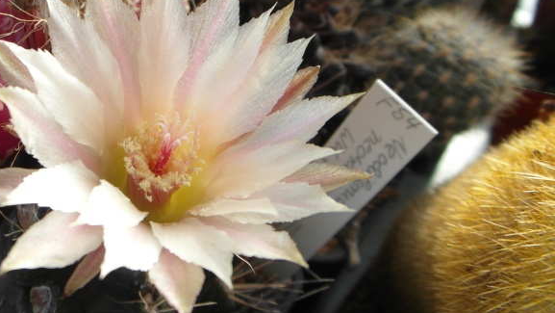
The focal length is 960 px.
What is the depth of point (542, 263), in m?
0.102
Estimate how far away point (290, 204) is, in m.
0.092
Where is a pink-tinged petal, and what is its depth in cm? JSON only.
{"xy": [115, 37], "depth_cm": 9.7}
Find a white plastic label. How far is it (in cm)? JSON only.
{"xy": [370, 154], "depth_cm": 11.8}
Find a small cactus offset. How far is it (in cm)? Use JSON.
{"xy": [447, 67], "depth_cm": 15.0}
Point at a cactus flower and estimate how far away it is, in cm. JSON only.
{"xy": [162, 139], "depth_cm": 9.8}
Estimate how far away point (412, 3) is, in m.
0.175
